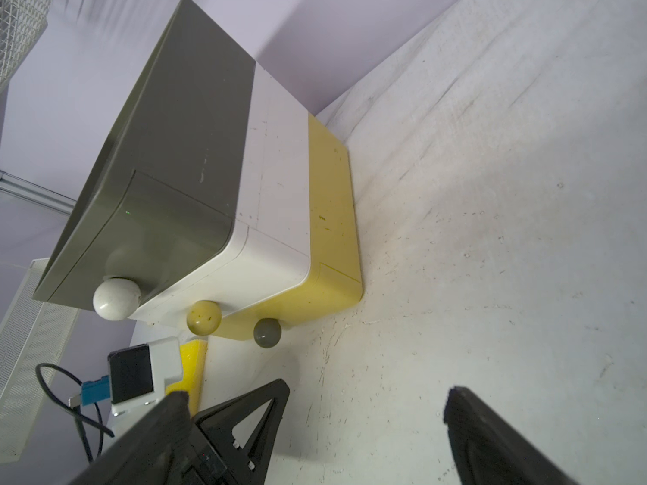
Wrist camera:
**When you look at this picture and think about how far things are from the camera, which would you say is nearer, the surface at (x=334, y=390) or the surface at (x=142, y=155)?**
The surface at (x=142, y=155)

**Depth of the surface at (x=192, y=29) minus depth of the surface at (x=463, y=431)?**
13.3 cm

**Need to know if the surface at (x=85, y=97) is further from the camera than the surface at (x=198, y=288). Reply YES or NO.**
YES

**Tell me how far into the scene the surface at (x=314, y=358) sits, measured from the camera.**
29.7 cm

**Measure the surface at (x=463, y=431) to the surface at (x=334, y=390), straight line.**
19.8 cm

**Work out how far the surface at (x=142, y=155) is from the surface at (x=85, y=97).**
47.7 cm

